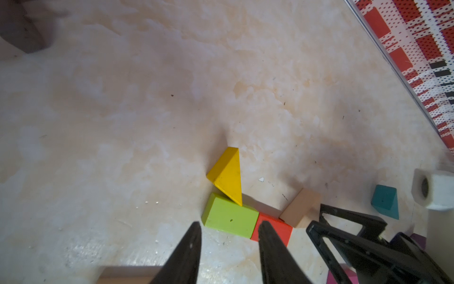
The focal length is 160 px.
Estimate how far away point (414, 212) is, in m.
0.385
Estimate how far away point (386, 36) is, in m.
0.348
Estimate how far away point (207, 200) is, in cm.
17.8
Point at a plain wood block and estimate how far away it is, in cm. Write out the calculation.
Position in the image: (301, 211)
Endpoints: (292, 226), (318, 193)
Apparent size = √((318 − 292)² + (226 − 193)²) = 42 px
Real size ≈ 5.6 cm
Distance from the camera = focal length × real size ÷ apparent size = 160 × 5.6 ÷ 42 = 21.3 cm
